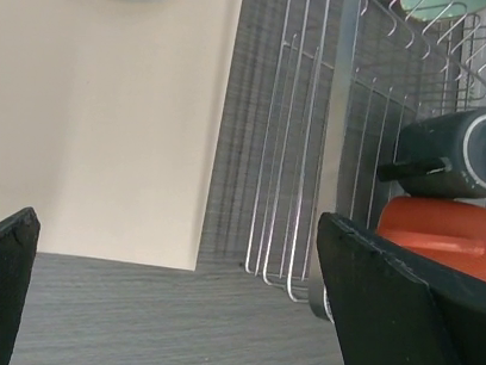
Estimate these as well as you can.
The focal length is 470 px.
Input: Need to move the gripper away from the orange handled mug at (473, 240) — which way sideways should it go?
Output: Left
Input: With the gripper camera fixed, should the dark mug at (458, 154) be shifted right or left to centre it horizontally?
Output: Left
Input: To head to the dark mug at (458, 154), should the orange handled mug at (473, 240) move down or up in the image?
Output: Up
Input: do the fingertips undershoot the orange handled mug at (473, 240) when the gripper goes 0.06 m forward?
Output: Yep
